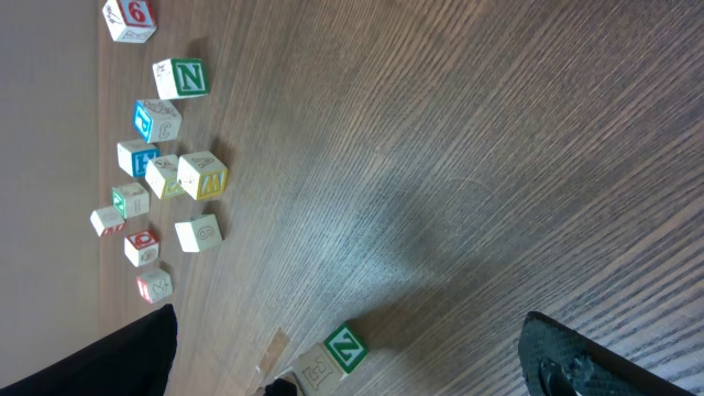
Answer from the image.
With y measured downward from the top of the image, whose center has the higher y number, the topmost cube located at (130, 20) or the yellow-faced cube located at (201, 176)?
the yellow-faced cube
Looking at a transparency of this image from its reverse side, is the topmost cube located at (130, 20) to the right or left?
right
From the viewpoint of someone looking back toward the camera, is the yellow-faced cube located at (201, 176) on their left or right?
right
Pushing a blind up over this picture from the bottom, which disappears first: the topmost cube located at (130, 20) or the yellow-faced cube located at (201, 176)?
the yellow-faced cube
